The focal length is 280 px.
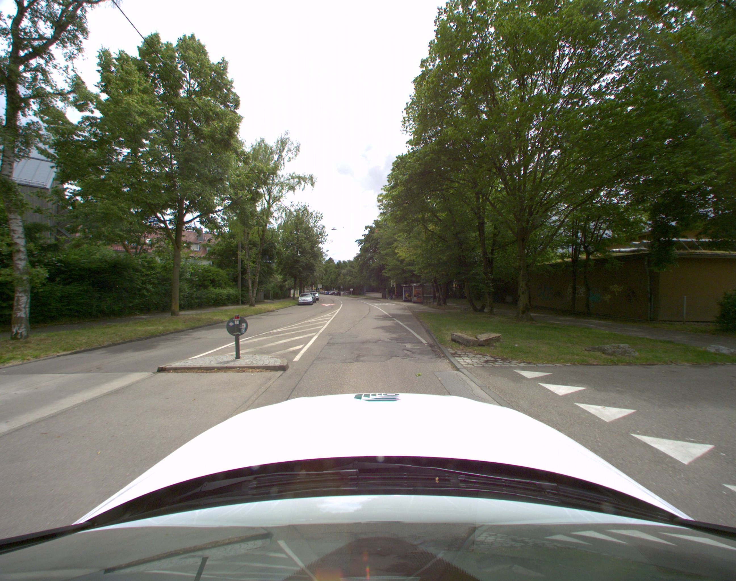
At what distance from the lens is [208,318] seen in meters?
14.0

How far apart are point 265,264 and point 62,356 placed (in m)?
25.7

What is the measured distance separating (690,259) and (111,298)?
29782 millimetres

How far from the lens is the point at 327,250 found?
49342 millimetres

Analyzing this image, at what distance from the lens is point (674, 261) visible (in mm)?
14913

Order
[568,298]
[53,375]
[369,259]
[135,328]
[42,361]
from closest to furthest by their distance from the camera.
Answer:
[53,375] → [42,361] → [135,328] → [568,298] → [369,259]

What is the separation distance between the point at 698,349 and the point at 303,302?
30.3 metres

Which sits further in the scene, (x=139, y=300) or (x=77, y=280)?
(x=139, y=300)

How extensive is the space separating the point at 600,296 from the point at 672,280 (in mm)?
4053

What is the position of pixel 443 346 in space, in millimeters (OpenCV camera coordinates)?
(1863, 1503, 7302)

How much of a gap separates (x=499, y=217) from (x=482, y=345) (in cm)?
479

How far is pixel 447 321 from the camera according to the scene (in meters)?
12.7

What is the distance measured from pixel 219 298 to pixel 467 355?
894 inches

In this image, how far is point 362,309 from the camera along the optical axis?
76.9 ft

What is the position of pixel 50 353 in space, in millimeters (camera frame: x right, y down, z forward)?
(-7586, 1509, 6483)

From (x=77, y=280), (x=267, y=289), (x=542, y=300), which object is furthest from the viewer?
(x=267, y=289)

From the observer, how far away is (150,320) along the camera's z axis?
477 inches

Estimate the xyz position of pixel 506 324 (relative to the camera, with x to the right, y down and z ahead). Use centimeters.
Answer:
(605, 158, 1244)

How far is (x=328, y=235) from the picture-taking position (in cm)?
4675

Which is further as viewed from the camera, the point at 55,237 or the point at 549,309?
the point at 549,309

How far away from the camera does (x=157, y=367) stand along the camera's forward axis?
552 centimetres

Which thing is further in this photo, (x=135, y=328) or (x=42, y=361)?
(x=135, y=328)

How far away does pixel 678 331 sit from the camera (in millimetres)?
10722
